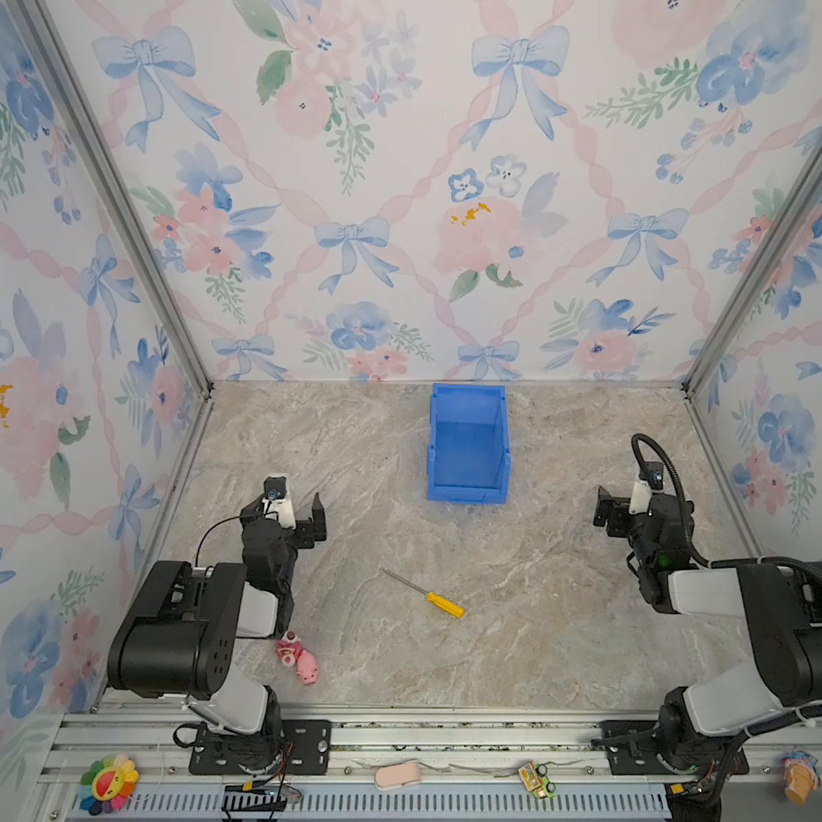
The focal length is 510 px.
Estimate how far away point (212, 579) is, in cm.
51.8
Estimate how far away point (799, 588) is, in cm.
52.9
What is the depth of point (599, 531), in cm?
98.0
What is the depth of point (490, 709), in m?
0.81
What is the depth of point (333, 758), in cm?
74.9
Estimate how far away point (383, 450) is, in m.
1.11
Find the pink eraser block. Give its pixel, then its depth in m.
(390, 775), 0.718 m
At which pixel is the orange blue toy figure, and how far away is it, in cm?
(802, 771), 71.1 cm
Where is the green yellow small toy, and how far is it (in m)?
(534, 777), 0.711 m
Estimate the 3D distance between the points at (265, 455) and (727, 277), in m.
1.02
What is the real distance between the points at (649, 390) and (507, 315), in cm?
40.0
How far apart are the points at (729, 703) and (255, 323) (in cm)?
105.7
